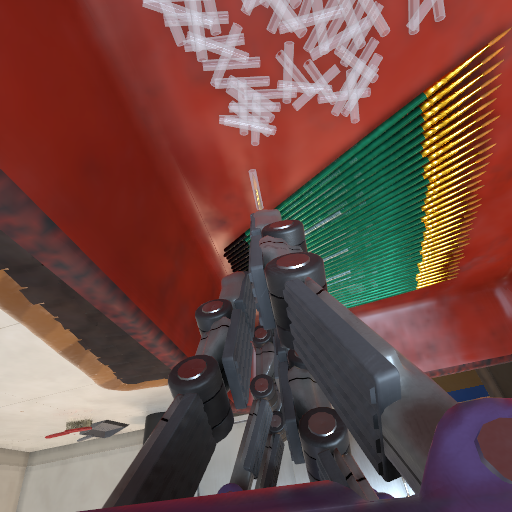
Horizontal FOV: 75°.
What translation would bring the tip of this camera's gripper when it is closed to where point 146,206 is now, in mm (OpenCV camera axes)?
(-55, -46, 18)

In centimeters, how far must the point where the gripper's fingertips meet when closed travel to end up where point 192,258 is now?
8.7

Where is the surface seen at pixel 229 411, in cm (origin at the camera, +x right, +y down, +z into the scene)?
(-0.8, 4.6, 9.9)

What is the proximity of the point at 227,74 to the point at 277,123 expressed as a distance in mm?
35

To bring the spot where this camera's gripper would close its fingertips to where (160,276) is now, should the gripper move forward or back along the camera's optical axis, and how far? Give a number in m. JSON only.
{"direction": "forward", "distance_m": 0.034}

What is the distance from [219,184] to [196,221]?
32 millimetres

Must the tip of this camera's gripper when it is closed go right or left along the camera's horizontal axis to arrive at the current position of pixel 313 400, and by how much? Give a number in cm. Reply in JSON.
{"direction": "right", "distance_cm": 1.8}

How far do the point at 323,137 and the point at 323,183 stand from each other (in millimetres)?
29

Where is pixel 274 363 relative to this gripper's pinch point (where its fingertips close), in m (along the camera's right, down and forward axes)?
(0.010, 0.045, 0.061)

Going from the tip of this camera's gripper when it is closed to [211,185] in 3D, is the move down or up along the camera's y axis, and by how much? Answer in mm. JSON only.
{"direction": "up", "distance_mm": 63}

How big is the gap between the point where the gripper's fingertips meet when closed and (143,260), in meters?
0.062

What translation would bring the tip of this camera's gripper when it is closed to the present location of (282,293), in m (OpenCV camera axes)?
(0.005, -0.013, -0.066)

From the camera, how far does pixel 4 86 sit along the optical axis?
0.306 feet

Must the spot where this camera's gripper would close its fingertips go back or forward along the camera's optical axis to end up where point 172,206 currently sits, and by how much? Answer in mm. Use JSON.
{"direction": "forward", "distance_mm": 44}

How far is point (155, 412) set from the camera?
7.454 ft

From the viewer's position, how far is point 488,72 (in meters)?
0.159

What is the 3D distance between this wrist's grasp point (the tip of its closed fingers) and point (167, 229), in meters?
0.074

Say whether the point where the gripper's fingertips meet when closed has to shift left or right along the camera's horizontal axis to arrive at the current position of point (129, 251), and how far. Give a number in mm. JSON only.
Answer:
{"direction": "left", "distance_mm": 59}

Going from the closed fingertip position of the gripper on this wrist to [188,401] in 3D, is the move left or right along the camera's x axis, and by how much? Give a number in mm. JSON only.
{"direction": "left", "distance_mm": 19}

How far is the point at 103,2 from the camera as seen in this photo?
0.120m
